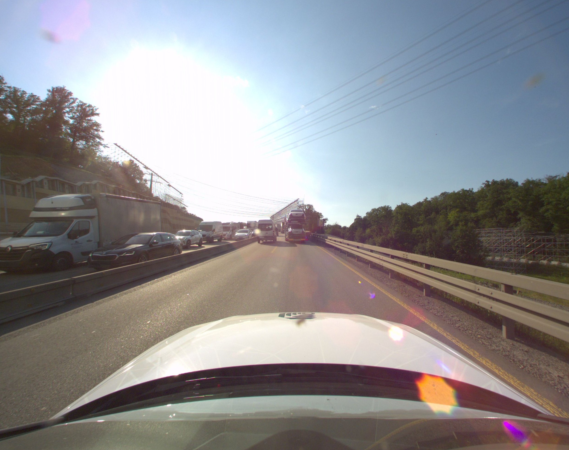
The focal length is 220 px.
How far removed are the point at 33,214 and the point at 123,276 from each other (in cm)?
675

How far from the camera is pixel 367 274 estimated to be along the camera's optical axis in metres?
7.34

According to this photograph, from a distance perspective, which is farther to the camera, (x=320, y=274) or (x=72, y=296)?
(x=320, y=274)

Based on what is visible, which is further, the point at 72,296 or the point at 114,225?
the point at 114,225

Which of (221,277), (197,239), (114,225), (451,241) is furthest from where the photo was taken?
(451,241)

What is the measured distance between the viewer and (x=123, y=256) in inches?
341

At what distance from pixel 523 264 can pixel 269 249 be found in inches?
3567

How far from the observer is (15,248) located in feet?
27.3

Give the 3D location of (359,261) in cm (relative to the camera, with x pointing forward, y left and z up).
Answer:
(1065, -364, -174)

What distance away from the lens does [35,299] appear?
4402mm

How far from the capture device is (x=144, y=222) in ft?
45.9

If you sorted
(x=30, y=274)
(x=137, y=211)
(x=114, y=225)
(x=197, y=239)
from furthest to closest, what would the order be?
1. (x=197, y=239)
2. (x=137, y=211)
3. (x=114, y=225)
4. (x=30, y=274)

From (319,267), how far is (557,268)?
298ft

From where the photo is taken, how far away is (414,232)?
77112mm

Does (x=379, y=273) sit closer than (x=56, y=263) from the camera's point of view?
Yes

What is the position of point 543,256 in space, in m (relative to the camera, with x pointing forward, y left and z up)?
(72.34, -88.43, -10.61)

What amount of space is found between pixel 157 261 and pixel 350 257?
9137 mm

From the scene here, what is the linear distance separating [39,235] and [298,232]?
18.8m

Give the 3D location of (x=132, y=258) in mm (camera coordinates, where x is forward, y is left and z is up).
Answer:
(8823, 5805, -1289)

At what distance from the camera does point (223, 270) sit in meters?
8.52

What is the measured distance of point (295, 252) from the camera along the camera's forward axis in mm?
14746

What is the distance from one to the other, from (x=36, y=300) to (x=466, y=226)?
8260 cm

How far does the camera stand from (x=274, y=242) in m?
25.0
